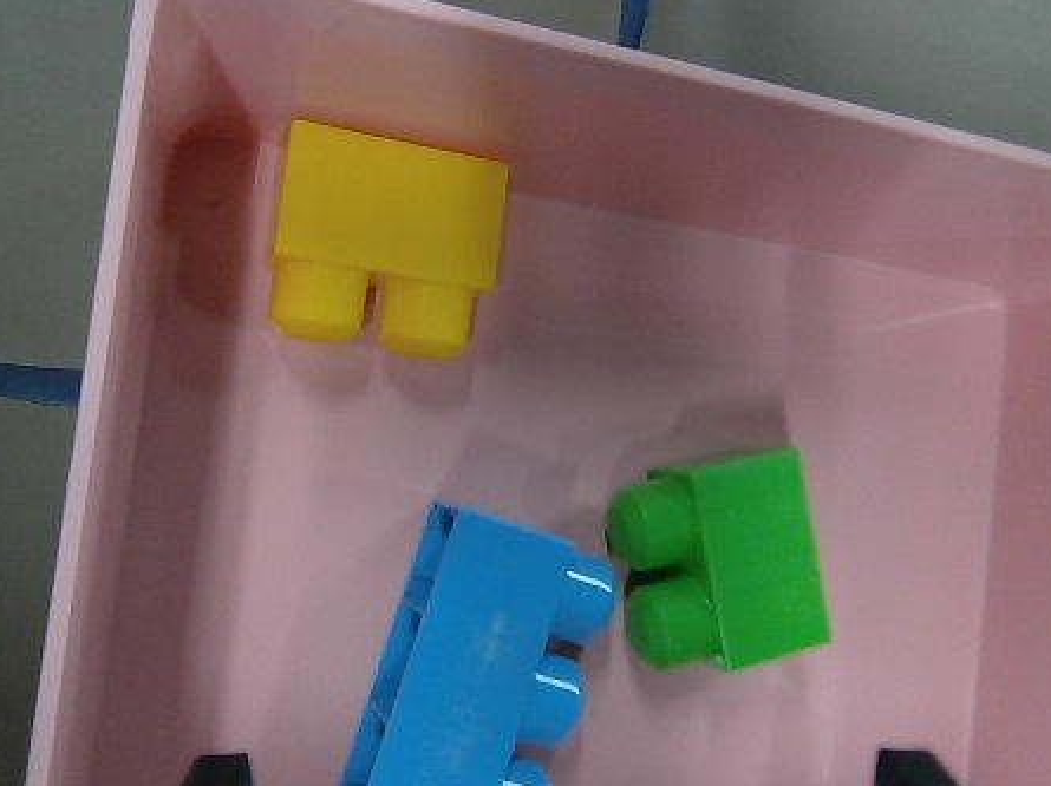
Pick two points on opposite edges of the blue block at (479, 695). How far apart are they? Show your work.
Actual span: about 6.1 cm
Opposite edges: (379, 664), (575, 725)
Apparent span = sqrt((575 - 379)^2 + (725 - 664)^2) = 205 px
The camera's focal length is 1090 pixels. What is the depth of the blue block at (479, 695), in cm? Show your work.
Distance from the camera = focal length * actual span / apparent span = 1090 * 6.1 / 205 = 32.4 cm
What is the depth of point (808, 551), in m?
0.34
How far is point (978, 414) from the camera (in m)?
0.41
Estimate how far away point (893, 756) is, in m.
0.14
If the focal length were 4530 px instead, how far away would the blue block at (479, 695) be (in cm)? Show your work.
Distance from the camera = focal length * actual span / apparent span = 4530 * 6.1 / 205 = 134.8 cm
